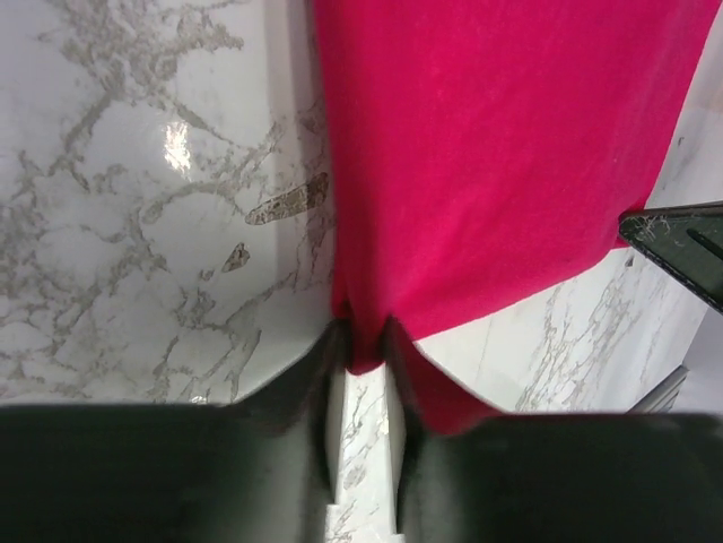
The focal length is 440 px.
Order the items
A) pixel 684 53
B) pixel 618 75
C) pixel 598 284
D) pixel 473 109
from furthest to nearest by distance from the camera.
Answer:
pixel 598 284 > pixel 684 53 > pixel 618 75 > pixel 473 109

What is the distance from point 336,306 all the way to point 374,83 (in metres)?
0.070

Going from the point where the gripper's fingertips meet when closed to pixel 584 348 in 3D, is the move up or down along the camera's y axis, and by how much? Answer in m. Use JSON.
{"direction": "down", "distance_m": 0.038}

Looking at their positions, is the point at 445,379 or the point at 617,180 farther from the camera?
the point at 617,180

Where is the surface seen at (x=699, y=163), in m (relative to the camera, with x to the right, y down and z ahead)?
(0.252, -0.083, 0.332)

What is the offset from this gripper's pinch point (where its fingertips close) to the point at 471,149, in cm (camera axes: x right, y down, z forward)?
(3.8, -6.2, 0.5)

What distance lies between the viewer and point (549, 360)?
29.1 cm

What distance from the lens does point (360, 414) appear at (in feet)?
0.595

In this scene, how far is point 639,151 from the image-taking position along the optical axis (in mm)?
243

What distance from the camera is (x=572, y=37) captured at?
16.4 centimetres

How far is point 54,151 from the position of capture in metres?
0.085

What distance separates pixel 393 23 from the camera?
114 millimetres

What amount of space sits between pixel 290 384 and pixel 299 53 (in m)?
0.078

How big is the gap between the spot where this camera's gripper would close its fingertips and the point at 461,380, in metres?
0.096

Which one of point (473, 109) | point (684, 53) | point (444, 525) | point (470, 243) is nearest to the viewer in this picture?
point (444, 525)

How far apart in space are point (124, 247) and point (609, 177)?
22.2cm

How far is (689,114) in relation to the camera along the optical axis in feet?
0.922

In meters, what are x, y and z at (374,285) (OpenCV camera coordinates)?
(0.002, 0.004, 0.144)

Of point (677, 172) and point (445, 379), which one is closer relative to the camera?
point (445, 379)

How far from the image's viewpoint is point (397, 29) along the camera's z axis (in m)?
0.116

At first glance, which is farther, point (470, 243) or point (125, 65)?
point (470, 243)

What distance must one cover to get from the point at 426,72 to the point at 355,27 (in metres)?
0.028

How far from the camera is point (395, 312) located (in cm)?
15.7

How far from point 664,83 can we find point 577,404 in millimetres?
256

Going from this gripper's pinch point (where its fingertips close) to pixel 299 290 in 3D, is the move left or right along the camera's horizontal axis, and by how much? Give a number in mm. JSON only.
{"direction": "left", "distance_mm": 19}

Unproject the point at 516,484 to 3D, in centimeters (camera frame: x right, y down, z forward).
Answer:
(1.0, 1.5, 3.0)
